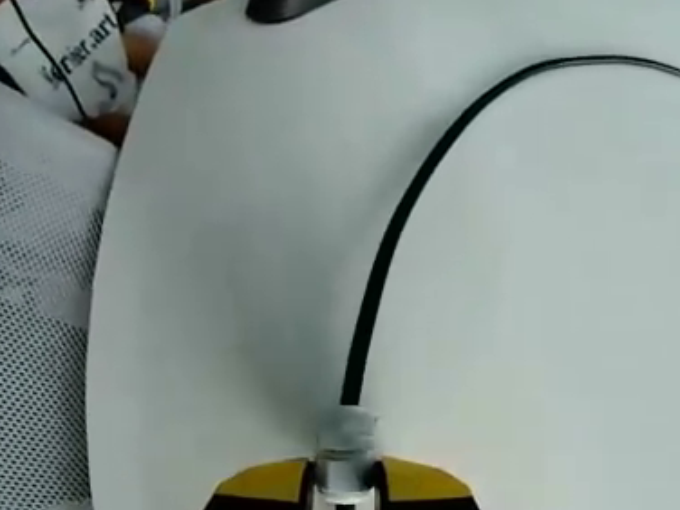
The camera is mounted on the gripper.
Tell me how far into the scene the surface at column 641, row 114 sits, measured from the camera. Use inches. Leave out the unit.
=> 6.7
In this image, is the surface at column 357, row 386 over 2 inches away from the camera?
=> yes
Estimate how far from the lens the surface at column 322, row 170 is. Use inches. Leave out the unit.
=> 7.2
Is the surface at column 595, row 38 farther from the camera than the surface at column 277, row 198, or is it the other way around?
=> surface at column 595, row 38
how far away is the surface at column 136, row 319 from the camera in this shot
Use inches. Leave out the unit.
=> 6.4
Checking: how far is the surface at column 136, row 319 from the surface at column 277, row 198, in inches? Leave out the unit.
=> 3.5
Does the gap between the lens and the surface at column 259, row 234 exceed 14 inches?
=> no
